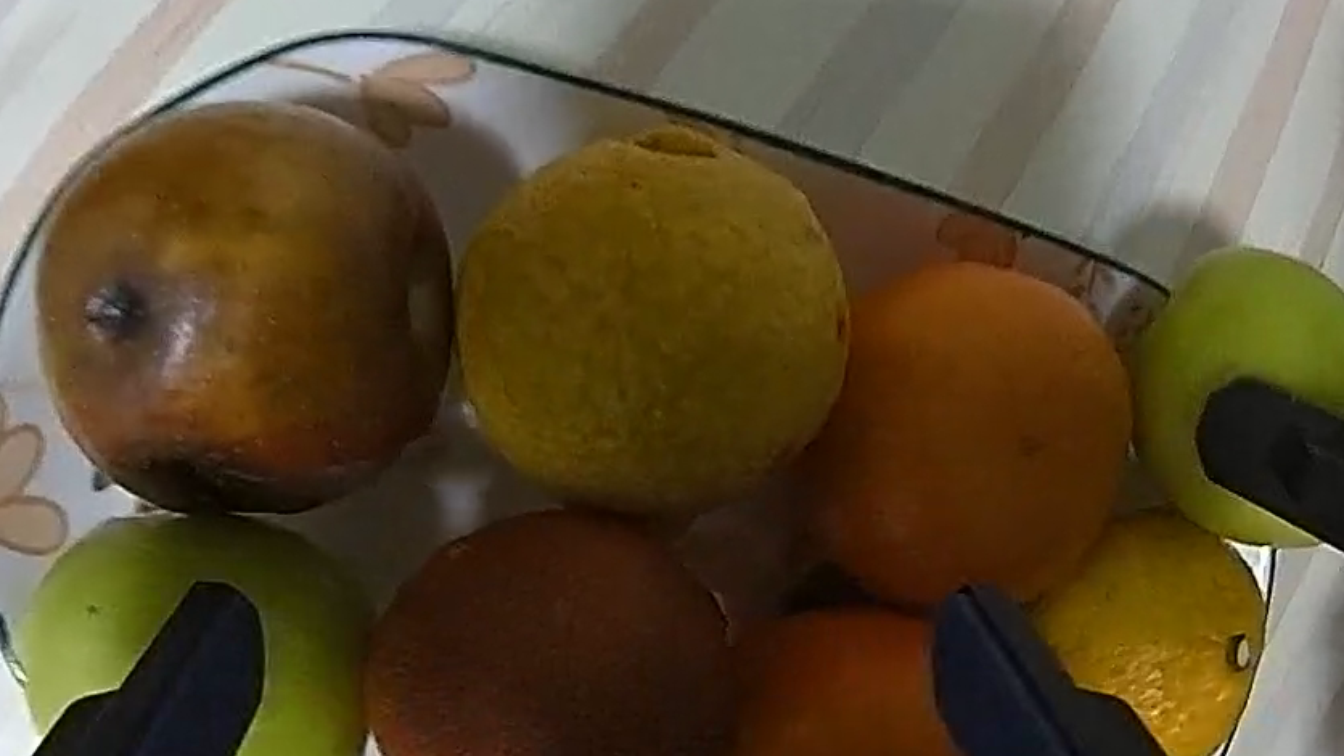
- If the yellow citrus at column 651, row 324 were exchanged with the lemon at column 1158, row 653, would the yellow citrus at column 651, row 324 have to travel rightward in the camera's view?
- Yes
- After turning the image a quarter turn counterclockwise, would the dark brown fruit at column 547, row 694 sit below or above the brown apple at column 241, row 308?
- Above
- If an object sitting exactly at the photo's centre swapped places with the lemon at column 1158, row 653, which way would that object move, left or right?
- Right
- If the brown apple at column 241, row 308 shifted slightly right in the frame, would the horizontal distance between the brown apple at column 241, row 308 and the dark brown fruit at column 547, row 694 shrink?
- Yes
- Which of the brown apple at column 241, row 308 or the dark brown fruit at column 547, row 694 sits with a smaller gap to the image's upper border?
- The brown apple
